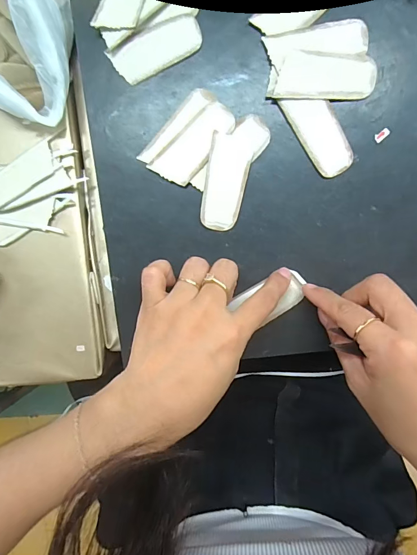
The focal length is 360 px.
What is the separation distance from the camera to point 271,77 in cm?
26.6

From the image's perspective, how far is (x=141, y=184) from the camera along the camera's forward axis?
0.287m

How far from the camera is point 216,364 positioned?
8.87 inches

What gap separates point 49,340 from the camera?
1.068ft

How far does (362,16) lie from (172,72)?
144mm

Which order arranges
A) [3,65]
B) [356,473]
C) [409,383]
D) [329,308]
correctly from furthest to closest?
[356,473] → [3,65] → [329,308] → [409,383]

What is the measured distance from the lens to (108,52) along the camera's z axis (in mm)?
276

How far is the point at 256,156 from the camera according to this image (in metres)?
0.277

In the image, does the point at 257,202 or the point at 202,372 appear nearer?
the point at 202,372

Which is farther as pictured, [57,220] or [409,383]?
[57,220]

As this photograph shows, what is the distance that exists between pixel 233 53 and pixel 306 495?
0.380 m

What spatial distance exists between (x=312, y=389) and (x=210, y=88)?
12.18 inches

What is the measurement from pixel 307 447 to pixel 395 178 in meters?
0.255

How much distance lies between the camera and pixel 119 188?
0.951 feet

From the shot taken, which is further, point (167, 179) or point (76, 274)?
point (76, 274)

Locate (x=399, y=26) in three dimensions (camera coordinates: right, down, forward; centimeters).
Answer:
(13.8, -18.2, 25.9)

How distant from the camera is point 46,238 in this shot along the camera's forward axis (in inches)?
12.42

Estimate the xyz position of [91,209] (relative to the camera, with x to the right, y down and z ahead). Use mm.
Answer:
(-105, -62, 322)

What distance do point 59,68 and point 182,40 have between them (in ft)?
0.319

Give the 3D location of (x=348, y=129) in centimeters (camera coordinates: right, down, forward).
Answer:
(10.6, -11.2, 27.1)

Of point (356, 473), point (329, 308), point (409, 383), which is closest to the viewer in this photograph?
point (409, 383)

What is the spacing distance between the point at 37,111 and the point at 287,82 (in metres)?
0.198

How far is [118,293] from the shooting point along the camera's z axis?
0.300 meters
